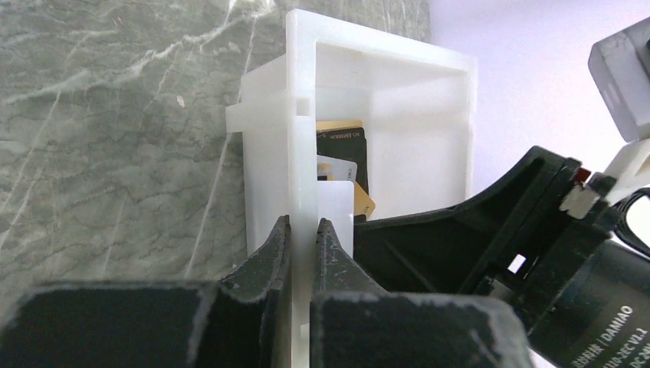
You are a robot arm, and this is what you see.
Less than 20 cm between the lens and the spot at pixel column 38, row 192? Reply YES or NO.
YES.

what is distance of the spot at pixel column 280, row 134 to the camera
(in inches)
5.2 in.

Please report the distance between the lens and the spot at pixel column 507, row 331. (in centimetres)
3.2 cm.

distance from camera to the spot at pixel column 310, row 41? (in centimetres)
11.3 cm.

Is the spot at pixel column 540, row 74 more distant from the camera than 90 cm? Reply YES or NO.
NO.

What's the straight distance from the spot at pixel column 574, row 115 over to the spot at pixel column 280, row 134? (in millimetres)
506 mm.

